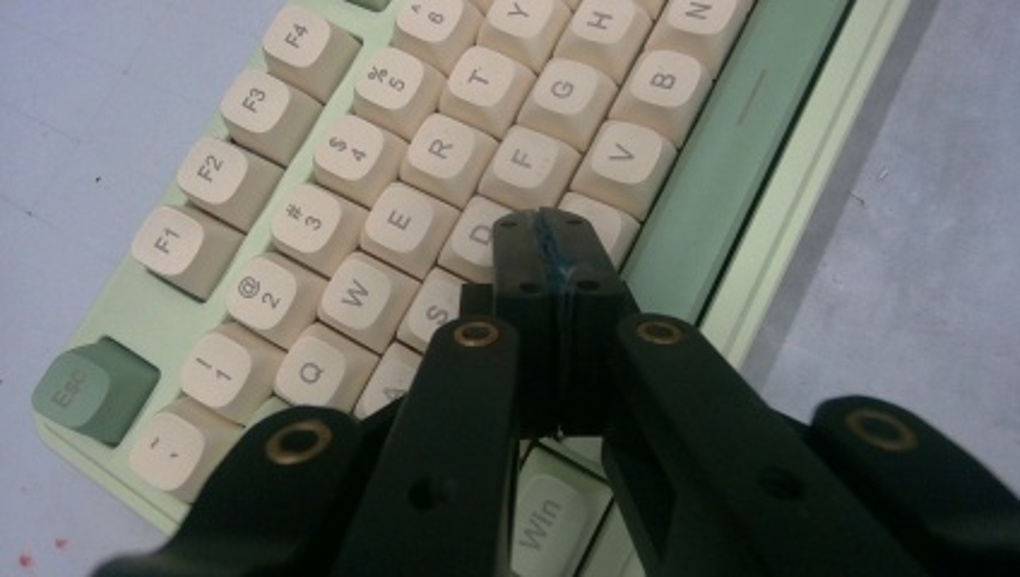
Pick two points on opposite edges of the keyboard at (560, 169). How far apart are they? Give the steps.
True size ~ 18.7 cm
Opposite edges: (95, 306), (868, 79)
Size in the image = sqrt((868 - 95)**2 + (306 - 79)**2) = 806 px
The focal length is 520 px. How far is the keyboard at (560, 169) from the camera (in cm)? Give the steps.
Distance from the camera = focal length * true size / size in the image = 520 * 18.7 / 806 = 12.1 cm
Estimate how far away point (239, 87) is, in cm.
12.3
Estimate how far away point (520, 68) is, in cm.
12.0
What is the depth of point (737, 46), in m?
0.115
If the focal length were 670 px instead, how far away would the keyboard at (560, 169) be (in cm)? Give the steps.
Distance from the camera = focal length * true size / size in the image = 670 * 18.7 / 806 = 15.5 cm
